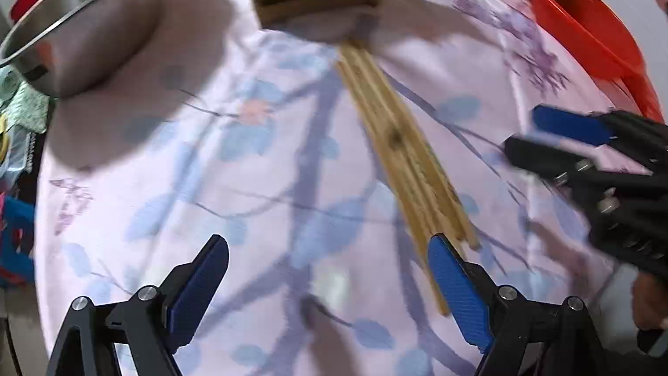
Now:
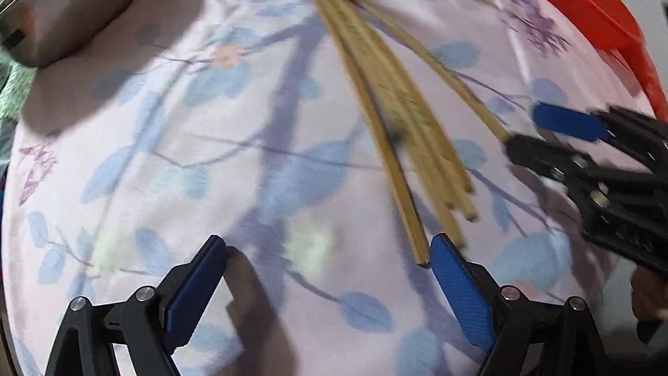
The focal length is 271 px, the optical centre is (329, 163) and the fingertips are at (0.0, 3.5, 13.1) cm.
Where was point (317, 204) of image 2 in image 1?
[337, 252]
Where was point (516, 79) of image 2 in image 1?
[513, 128]
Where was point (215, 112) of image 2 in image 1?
[247, 168]
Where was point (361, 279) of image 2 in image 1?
[370, 310]
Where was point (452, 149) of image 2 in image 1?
[450, 202]
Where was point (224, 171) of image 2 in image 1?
[260, 223]
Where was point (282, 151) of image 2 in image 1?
[308, 207]
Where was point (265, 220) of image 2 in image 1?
[296, 265]
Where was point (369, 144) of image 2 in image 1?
[381, 199]
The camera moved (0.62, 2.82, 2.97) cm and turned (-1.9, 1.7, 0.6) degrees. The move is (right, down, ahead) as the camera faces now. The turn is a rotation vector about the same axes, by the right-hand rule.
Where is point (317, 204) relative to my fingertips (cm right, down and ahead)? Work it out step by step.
Match in image 1: (337, 252)
Lens distortion: too large to triangulate
Depth by eye ≈ 12.7 cm
Right of the camera = (x − centre x) × depth / focal length = (317 − 329) × 12.7 / 271 = -0.6 cm
Down from the camera = (y − centre y) × depth / focal length = (204 − 163) × 12.7 / 271 = 1.9 cm
Offset = (right, down, depth) − fingertips = (-0.6, 1.9, 12.7) − (0.0, 3.5, 13.1) = (-0.6, -1.6, -0.4) cm
If I closed now, would that point be between the fingertips? maybe
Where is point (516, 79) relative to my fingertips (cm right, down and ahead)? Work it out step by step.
Match in image 1: (513, 128)
Lens distortion: too large to triangulate
Depth by eye ≈ 17.3 cm
Right of the camera ≈ 15.1 cm
Down from the camera ≈ -6.8 cm
Offset = (right, down, depth) − fingertips = (15.1, -6.8, 17.3) − (0.0, 3.5, 13.1) = (15.1, -10.3, 4.2) cm
If I closed now, would that point be between the fingertips? no
